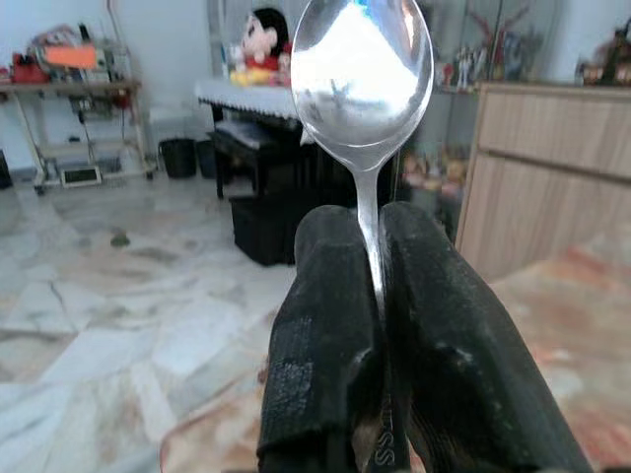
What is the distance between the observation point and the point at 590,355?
334 millimetres

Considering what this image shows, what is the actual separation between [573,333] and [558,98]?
0.722 metres

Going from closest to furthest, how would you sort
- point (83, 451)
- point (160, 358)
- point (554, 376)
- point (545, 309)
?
point (554, 376), point (545, 309), point (83, 451), point (160, 358)

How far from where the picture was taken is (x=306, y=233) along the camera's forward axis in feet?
0.293

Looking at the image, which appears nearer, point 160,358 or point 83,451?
point 83,451

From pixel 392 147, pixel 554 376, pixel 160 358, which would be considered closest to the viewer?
pixel 392 147

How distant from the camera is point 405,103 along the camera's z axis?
109 mm

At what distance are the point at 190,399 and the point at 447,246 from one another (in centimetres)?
121.9

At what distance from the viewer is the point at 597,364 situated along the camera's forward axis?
0.325 m

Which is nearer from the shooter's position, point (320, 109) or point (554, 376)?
point (320, 109)

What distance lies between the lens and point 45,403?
1.110 m

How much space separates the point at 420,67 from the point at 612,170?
0.941m

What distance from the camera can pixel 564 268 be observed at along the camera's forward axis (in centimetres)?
46.8

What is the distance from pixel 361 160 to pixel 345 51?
3.1 centimetres

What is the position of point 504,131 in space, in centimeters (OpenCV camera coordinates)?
(46.6, -26.2, 99.7)

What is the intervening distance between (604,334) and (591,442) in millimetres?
140

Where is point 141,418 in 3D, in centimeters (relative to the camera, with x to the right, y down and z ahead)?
(-48.3, 49.6, 106.9)

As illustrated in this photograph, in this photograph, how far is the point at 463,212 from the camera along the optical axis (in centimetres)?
116.3

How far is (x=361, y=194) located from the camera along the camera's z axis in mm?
108

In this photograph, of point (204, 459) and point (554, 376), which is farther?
point (554, 376)

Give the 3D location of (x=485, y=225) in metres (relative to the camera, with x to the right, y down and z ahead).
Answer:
(0.466, -0.028, 1.111)

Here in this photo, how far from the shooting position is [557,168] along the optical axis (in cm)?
91.8

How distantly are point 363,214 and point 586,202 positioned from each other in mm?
978
